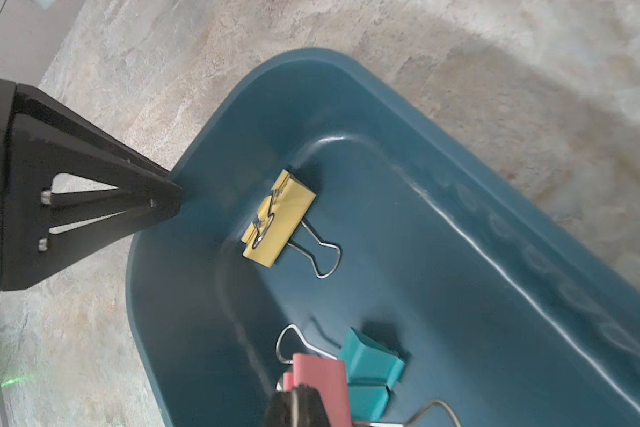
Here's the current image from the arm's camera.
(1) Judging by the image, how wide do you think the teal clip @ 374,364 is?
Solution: about 2.1cm
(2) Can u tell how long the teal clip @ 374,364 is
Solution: about 3.0cm
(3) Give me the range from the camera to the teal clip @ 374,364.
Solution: about 17.0cm
